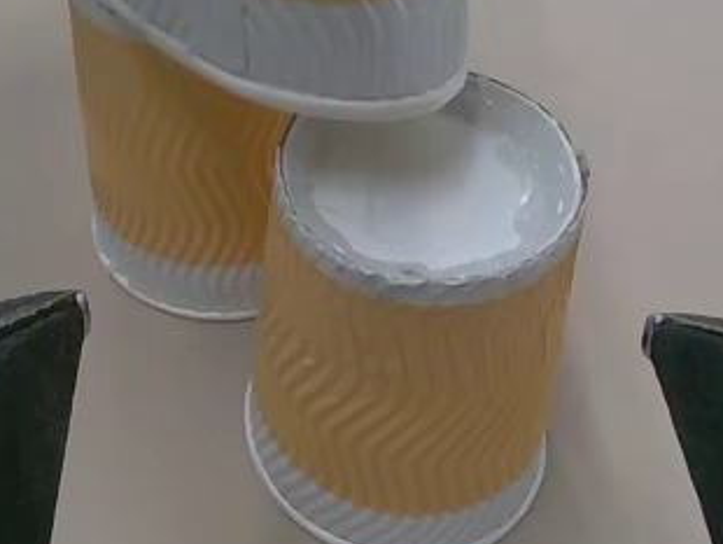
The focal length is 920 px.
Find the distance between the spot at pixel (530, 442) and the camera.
Roughly 7.1 in.
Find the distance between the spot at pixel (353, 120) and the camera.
Roughly 5.9 in.
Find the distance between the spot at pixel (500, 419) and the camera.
Roughly 6.6 in.
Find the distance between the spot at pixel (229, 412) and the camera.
Roughly 8.6 in.
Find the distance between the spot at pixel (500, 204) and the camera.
Roughly 6.0 in.
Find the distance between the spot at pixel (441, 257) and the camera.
Roughly 5.7 in.
